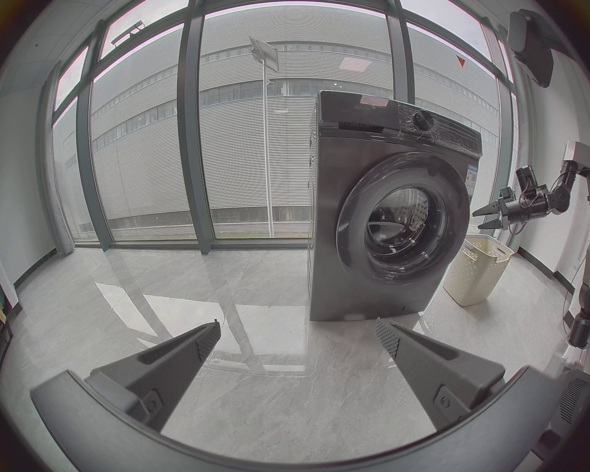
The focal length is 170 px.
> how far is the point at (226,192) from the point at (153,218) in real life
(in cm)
81.8 centimeters.
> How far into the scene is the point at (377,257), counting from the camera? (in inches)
21.6 inches.
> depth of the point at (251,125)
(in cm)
98.9 centimeters.
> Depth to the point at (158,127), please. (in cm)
91.6 centimeters.
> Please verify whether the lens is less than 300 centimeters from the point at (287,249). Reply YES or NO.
YES.
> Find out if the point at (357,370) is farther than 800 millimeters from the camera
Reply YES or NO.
NO.
